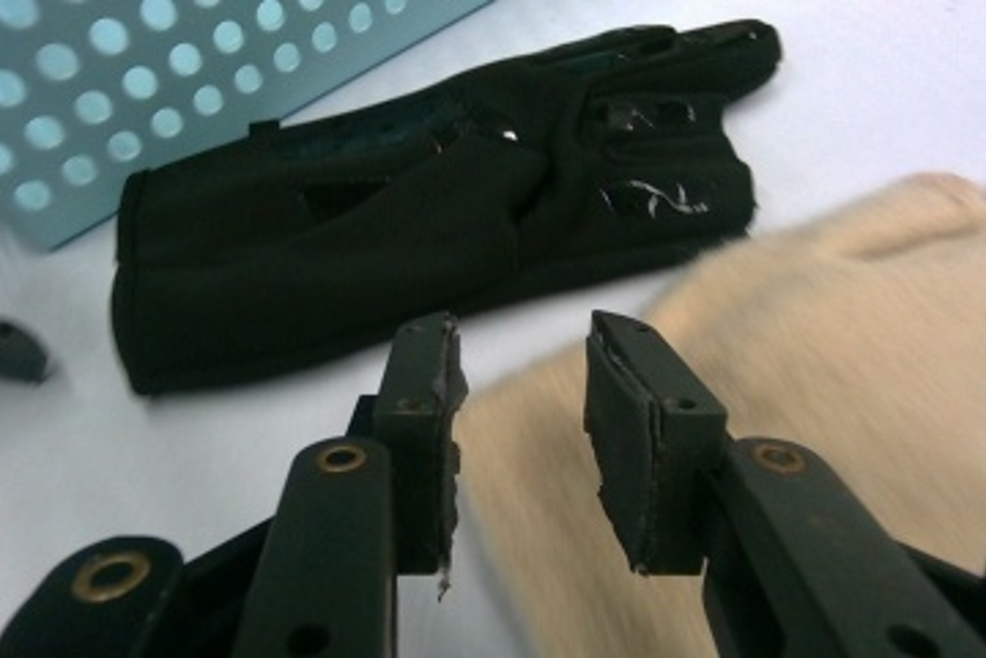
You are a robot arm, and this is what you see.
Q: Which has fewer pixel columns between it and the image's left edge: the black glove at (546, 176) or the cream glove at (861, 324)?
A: The black glove
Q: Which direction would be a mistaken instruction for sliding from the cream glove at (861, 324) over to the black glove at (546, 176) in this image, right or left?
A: Right
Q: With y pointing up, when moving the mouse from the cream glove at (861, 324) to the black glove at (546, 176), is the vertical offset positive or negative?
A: Positive
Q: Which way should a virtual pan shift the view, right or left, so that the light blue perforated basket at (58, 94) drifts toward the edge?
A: Right
